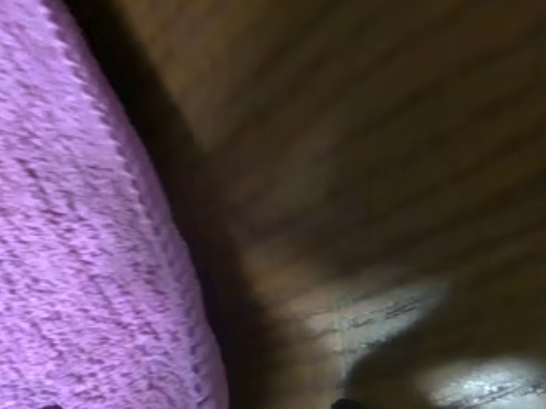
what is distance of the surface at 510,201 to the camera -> 76 millimeters
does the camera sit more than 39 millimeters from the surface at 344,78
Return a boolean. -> True
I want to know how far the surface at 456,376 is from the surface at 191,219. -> 51 millimeters
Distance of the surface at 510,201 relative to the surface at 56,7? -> 78 millimeters
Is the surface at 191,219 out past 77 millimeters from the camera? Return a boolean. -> True
